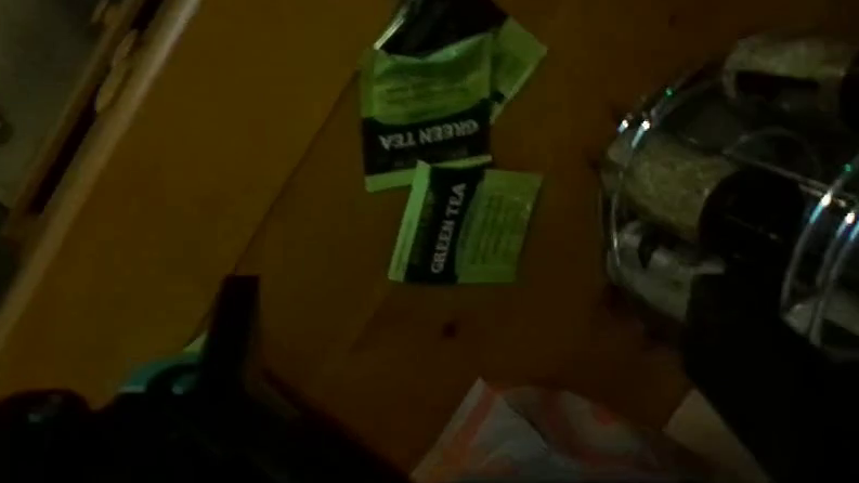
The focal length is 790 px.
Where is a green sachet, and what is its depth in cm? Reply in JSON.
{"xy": [468, 211], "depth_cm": 42.3}
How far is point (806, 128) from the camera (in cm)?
36.1
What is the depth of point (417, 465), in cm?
46.6
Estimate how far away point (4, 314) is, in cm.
40.8
